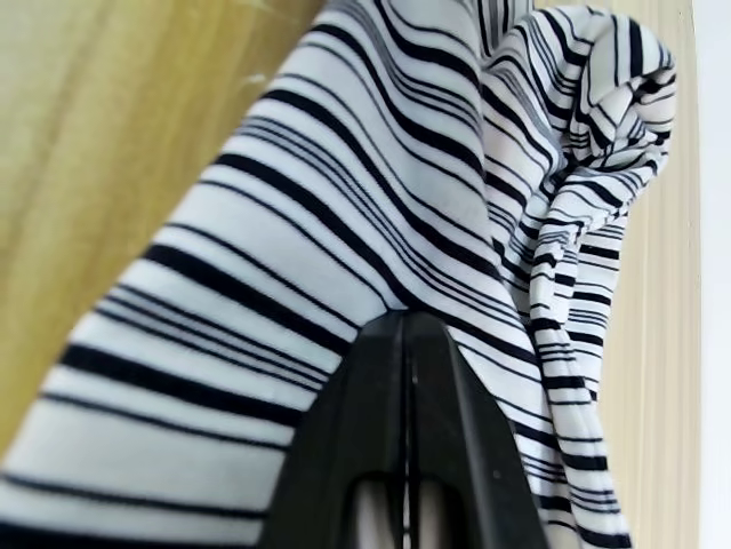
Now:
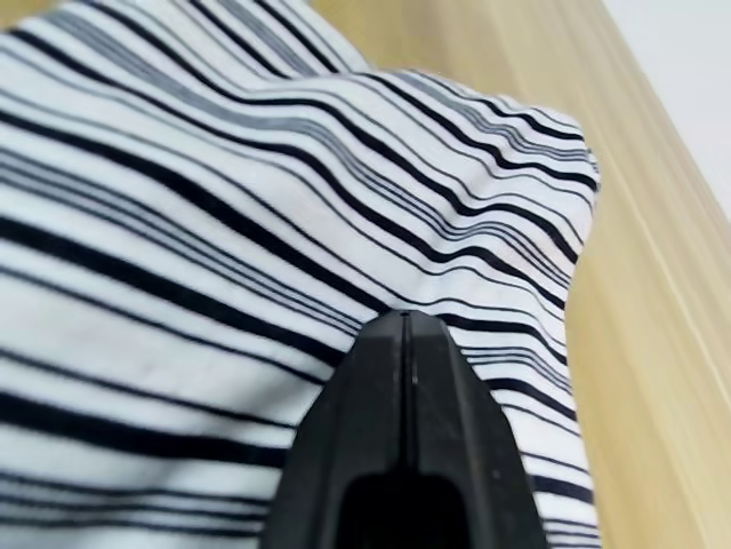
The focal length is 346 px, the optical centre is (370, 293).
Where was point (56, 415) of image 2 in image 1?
on the gripper
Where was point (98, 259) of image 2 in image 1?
moved
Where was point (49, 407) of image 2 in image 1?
on the gripper
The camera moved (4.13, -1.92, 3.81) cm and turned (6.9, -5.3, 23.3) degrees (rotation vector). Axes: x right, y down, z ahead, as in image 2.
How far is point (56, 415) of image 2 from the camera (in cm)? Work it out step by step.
Match in image 1: it moves with the camera, so can't triangulate
Depth by eye ≈ 6.2 cm
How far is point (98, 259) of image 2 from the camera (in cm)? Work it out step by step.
Match in image 1: it moved, so can't triangulate
Depth by eye ≈ 7.2 cm
